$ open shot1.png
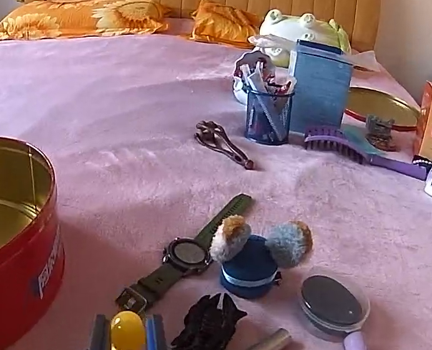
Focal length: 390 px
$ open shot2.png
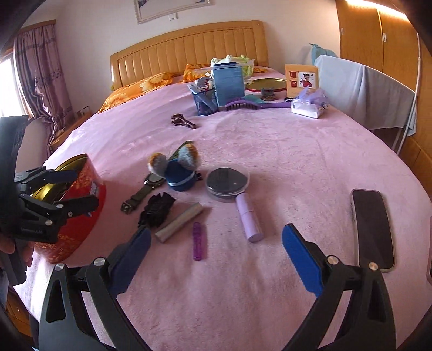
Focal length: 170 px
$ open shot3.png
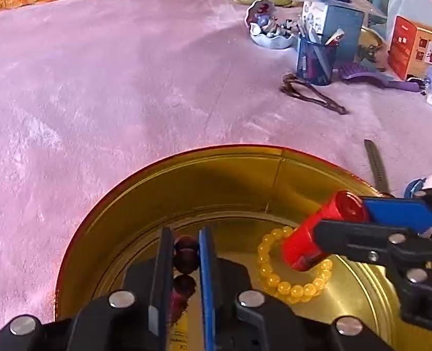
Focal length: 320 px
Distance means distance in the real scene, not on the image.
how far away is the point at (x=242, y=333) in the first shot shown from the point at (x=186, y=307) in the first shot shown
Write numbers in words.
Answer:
five centimetres
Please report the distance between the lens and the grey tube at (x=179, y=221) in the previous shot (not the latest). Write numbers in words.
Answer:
twenty-three centimetres
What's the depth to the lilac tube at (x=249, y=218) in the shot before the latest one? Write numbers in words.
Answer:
twenty-two centimetres
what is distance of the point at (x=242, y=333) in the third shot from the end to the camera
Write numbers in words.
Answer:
thirty-one centimetres
